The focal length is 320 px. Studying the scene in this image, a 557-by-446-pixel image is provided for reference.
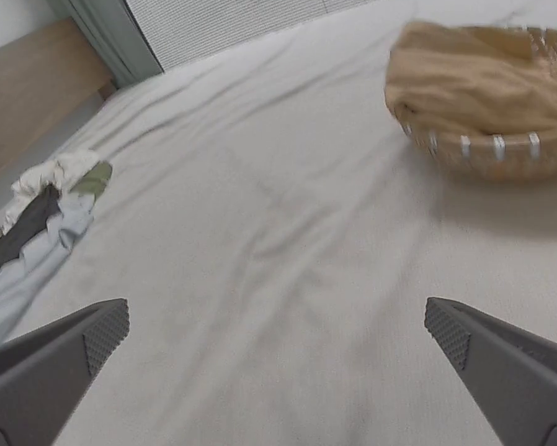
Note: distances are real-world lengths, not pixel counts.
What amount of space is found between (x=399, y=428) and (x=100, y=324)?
0.696 ft

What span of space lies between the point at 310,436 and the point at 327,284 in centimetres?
13.3

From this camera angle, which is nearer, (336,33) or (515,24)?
(515,24)

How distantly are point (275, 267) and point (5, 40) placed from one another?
58.57 inches

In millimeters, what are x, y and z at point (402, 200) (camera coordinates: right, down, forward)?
(133, -21, 334)

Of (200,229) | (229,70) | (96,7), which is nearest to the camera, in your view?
(200,229)

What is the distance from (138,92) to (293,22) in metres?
0.756

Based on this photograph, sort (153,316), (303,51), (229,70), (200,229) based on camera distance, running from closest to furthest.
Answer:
(153,316)
(200,229)
(303,51)
(229,70)

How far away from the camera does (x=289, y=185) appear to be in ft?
1.426

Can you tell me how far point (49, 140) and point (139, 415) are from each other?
4.116 feet

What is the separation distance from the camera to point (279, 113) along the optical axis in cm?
59.1

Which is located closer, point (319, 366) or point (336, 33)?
point (319, 366)

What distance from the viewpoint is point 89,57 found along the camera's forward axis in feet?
4.142

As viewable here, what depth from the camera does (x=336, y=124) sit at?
490 millimetres

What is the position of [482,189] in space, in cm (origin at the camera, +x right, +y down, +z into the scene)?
(20.8, -2.5, 29.5)

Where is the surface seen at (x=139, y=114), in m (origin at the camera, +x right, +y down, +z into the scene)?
(-0.467, -0.343, 0.969)

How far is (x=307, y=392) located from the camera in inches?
9.89

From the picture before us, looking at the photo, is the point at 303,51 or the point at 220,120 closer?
the point at 220,120

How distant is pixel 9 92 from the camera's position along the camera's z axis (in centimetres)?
92.0

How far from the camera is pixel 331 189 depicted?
0.396 m

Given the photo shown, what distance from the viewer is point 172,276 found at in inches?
16.18

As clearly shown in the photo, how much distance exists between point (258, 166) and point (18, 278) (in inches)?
19.20

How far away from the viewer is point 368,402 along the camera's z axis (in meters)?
0.226
